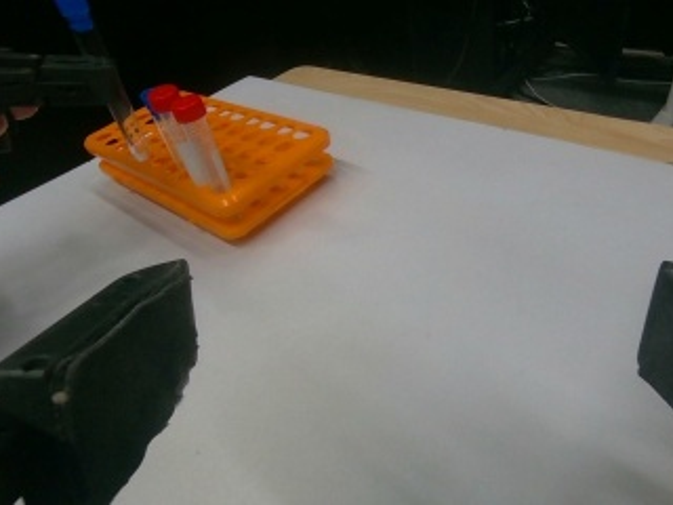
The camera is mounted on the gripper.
In camera coordinates, the orange rack near (251, 158) has a depth of 38.2 cm.
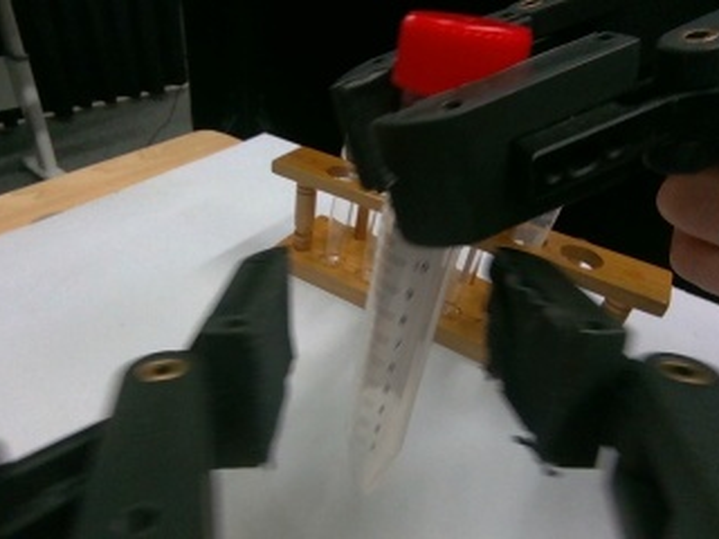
In camera coordinates, the wooden tube rack near (612, 275) has a depth of 25.8 cm.
